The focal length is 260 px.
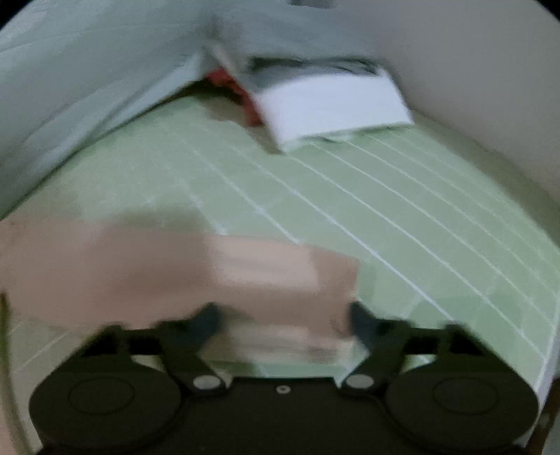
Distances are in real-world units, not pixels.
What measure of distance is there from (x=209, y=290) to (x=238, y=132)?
8.70 inches

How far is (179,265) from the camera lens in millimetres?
172

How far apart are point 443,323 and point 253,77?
29.9 cm

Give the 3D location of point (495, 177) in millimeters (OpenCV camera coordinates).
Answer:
(264, -81, 245)

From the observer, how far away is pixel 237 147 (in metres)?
0.278

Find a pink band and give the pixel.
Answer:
(158, 273)

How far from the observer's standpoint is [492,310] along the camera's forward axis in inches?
5.48

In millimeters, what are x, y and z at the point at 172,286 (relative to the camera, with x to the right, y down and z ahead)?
(-77, 30, 163)

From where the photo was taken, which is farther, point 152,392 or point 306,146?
point 306,146

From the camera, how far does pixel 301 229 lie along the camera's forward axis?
0.192 metres

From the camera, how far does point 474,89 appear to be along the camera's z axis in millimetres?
291

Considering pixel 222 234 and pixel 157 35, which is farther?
pixel 157 35

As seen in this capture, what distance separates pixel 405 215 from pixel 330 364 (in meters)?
0.139

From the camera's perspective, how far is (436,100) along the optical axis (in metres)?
0.357

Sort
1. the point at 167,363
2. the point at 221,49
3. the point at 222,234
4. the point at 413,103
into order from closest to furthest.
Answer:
the point at 167,363
the point at 222,234
the point at 221,49
the point at 413,103

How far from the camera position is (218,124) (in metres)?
0.327

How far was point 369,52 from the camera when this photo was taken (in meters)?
0.269

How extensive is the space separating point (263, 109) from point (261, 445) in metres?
0.293
